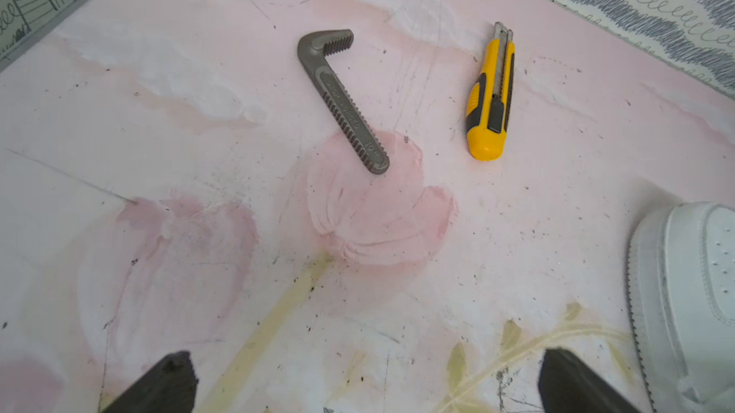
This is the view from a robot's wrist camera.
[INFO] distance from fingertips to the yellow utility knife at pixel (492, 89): 27.3 centimeters
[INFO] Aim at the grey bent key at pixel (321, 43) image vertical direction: up
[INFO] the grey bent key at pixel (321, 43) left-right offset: left: 3.7 centimeters
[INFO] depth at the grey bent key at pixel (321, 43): 29.4 centimeters
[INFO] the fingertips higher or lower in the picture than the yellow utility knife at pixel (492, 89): lower
